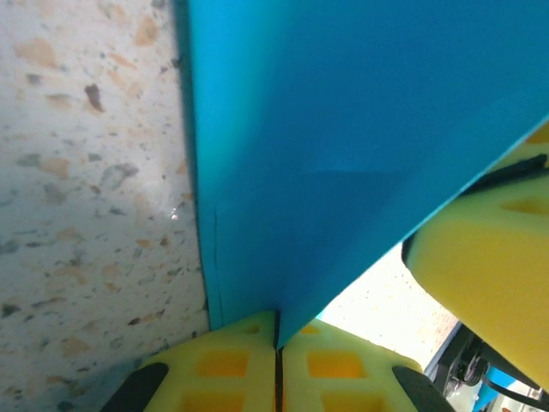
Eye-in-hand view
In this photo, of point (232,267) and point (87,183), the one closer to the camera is point (87,183).
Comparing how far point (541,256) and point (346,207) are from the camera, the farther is point (346,207).
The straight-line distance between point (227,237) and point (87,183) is 1.2 in.
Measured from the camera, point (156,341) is 2.7 in away.
